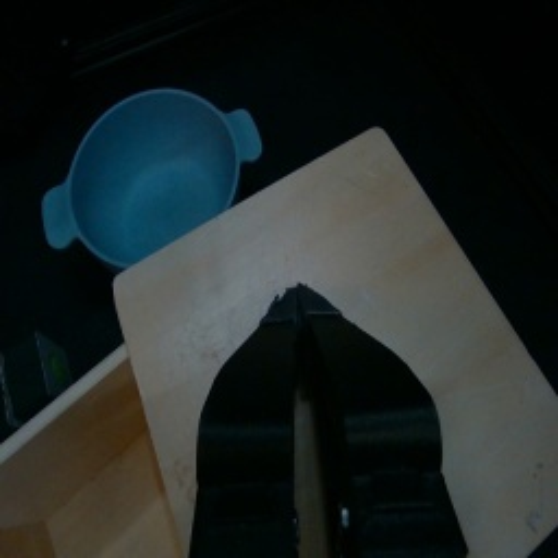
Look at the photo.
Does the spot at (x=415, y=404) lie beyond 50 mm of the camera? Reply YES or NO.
YES
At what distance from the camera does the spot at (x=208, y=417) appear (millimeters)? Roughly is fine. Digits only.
72
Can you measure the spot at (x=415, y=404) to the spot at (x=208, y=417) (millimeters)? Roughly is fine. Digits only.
44
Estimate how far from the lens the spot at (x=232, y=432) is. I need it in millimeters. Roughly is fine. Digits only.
71
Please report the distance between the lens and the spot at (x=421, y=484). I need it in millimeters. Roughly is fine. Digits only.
69
